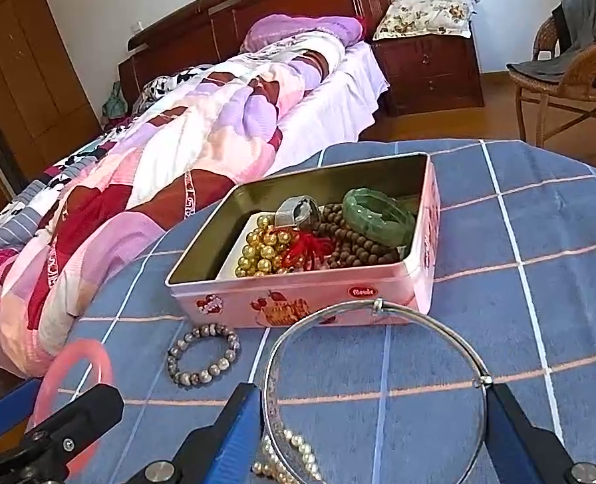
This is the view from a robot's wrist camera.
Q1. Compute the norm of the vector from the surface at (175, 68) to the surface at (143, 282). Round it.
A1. Somewhere around 2.6 m.

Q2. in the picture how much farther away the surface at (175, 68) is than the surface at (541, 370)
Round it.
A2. Around 2.4 m deeper.

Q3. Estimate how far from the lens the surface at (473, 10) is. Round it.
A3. That's 1.8 m.

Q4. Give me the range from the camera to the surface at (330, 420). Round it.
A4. 0.2 m or so.

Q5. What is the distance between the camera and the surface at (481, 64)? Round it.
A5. I'd say 2.1 m.

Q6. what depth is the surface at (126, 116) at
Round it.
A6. The camera is 2.9 m from the surface at (126, 116).

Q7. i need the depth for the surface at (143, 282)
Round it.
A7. Approximately 0.4 m.

